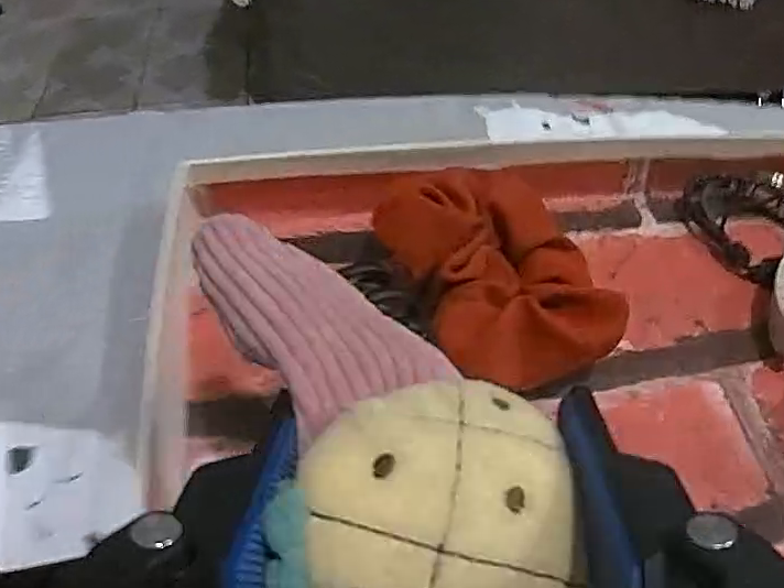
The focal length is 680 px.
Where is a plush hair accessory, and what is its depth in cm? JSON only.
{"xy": [523, 315], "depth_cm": 22.5}
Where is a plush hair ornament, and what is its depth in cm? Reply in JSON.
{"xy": [425, 568], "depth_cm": 8.5}
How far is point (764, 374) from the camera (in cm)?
24.7
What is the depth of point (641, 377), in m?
0.244
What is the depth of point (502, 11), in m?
1.477
